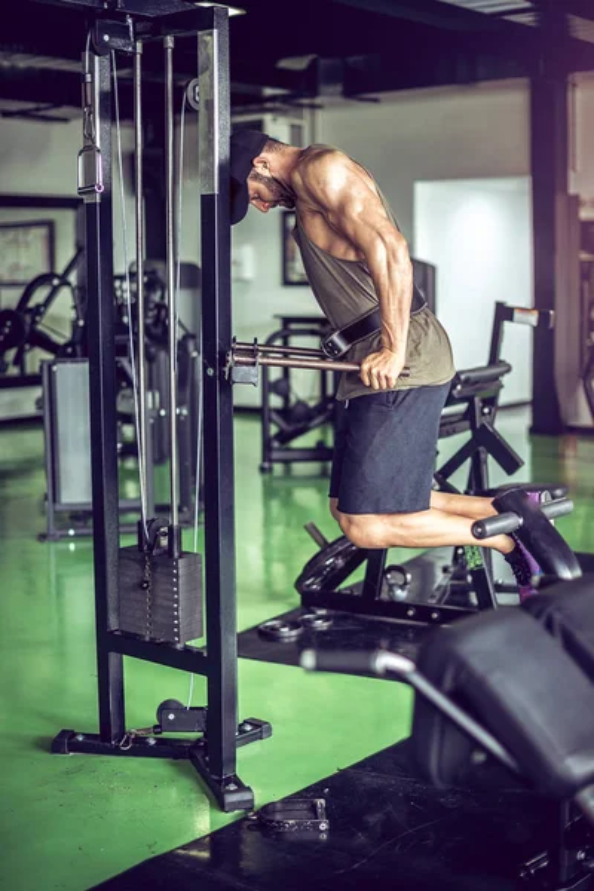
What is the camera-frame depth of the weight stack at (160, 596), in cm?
344.3
